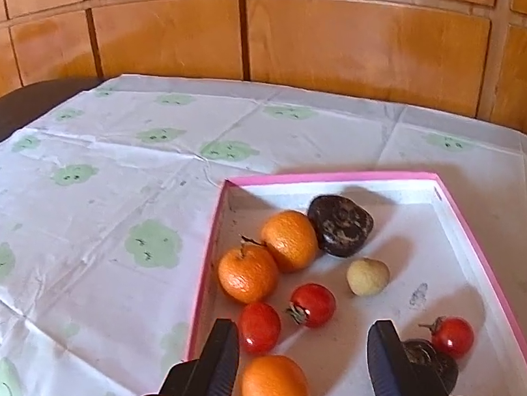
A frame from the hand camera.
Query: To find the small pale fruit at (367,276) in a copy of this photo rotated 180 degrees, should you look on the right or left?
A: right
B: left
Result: B
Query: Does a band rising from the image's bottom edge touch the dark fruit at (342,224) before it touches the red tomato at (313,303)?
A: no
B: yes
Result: A
